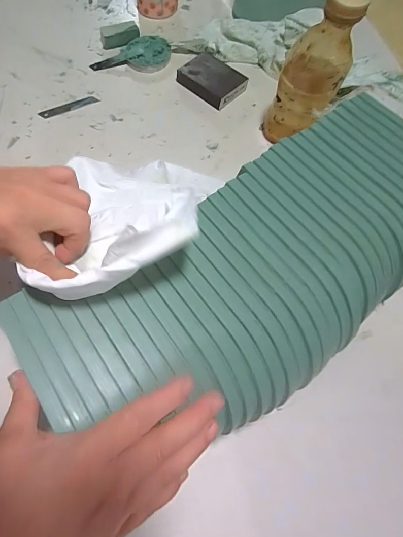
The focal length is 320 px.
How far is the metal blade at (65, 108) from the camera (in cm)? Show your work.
Endpoints: (39, 116), (96, 98)
Actual size ~ 10.2 cm
Size in the image = sqrt((96 - 39)**2 + (116 - 98)**2) = 60 px
Depth = focal length * actual size / size in the image = 320 * 10.2 / 60 = 54.4 cm
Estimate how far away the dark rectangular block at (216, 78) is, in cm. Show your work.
Endpoints: (185, 63), (236, 97)
Actual size ~ 10.4 cm
Size in the image = sqrt((236 - 185)**2 + (97 - 63)**2) = 61 px
Depth = focal length * actual size / size in the image = 320 * 10.4 / 61 = 54.6 cm
